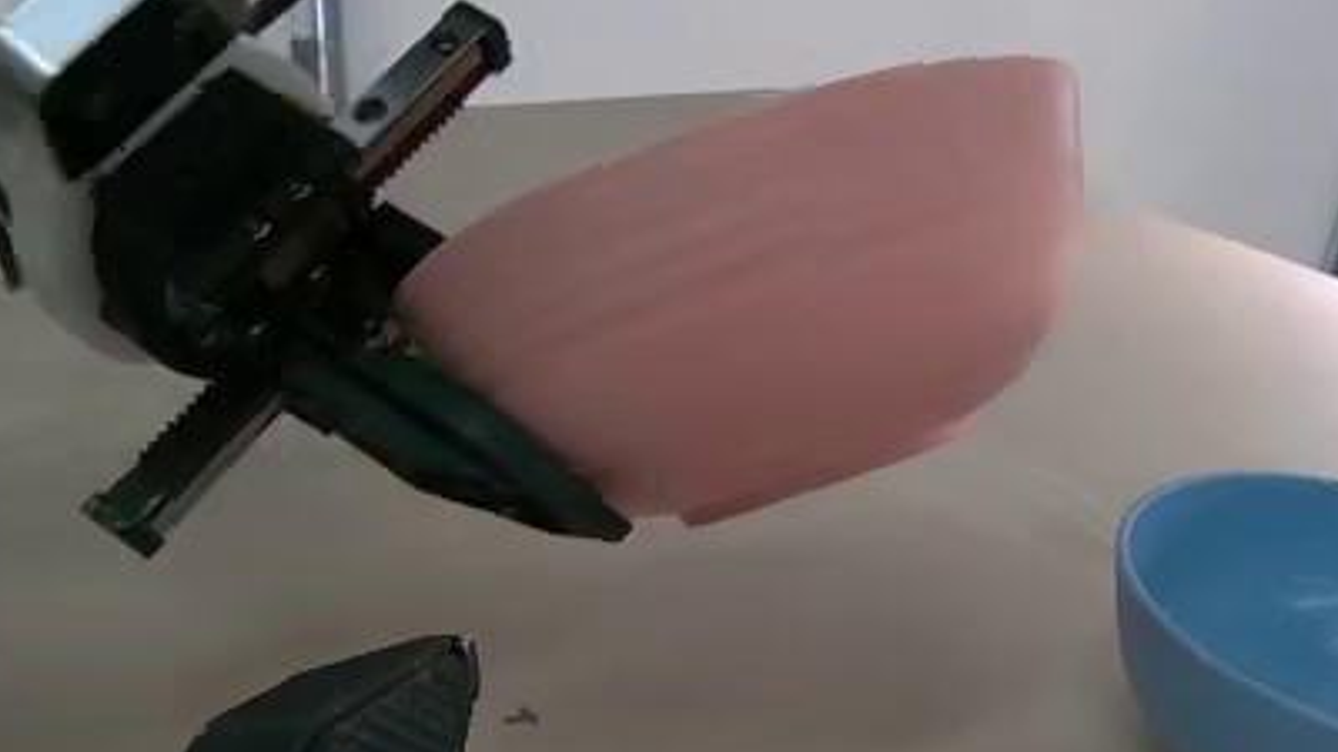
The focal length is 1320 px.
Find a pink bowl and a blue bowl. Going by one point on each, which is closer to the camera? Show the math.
Pink bowl: at (767, 305), depth ≈ 23.0 cm
Blue bowl: at (1259, 579), depth ≈ 36.8 cm
Compare the depths: 23.0 < 36.8
Answer: pink bowl
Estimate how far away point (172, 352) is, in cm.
25.6
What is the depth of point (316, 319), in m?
0.26
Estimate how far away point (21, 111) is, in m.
0.20
